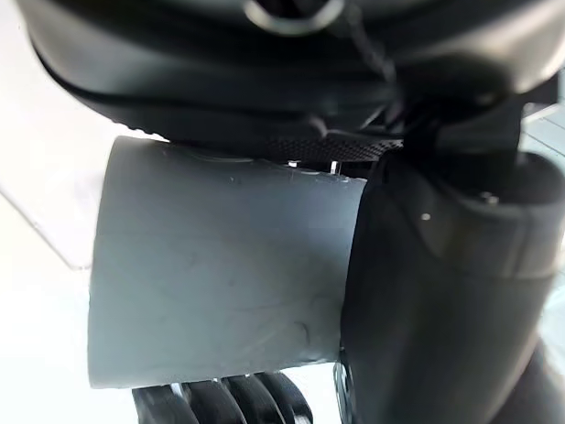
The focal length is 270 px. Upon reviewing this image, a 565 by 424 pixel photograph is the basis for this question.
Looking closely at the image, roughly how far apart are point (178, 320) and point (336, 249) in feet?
0.15

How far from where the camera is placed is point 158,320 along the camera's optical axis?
6.6cm

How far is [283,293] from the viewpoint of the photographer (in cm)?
7.4

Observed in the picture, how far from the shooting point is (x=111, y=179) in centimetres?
6.8

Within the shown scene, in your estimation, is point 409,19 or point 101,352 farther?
point 101,352

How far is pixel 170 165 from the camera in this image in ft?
0.24

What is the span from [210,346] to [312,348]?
2.8cm

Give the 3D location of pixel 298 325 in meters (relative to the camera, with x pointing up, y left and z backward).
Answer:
(-0.032, -0.004, -0.075)

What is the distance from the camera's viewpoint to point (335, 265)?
0.257ft

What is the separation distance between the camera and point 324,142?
0.07 meters

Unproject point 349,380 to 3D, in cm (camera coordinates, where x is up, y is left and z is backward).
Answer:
(-4.6, -1.8, -7.2)

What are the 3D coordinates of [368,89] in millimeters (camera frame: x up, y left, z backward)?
(21, -15, -47)

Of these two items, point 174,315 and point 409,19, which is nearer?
point 409,19

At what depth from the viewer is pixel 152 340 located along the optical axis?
0.214ft

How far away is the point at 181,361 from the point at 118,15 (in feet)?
0.23

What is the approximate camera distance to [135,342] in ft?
0.21

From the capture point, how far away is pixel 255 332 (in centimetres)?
7.1

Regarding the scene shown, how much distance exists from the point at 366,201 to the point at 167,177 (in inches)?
1.96

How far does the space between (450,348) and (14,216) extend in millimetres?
711

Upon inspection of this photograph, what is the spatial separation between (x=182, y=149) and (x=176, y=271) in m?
0.03
